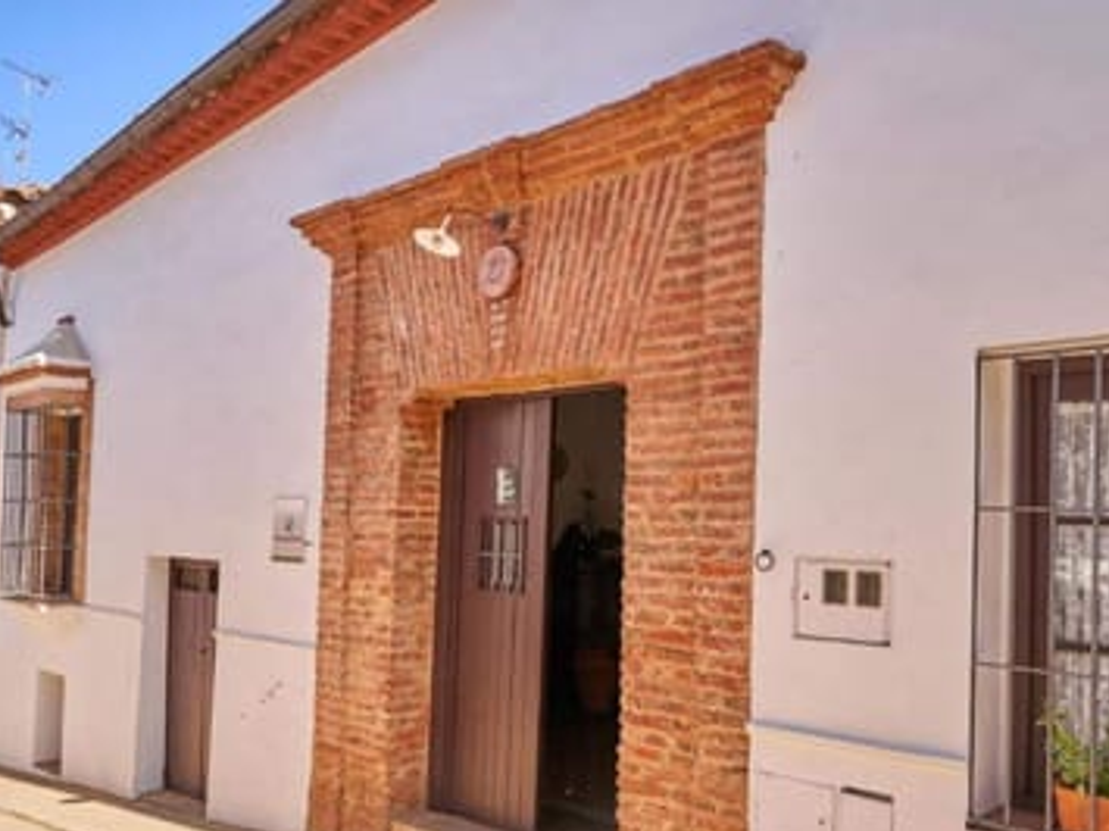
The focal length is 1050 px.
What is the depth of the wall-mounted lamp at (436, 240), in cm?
546.9
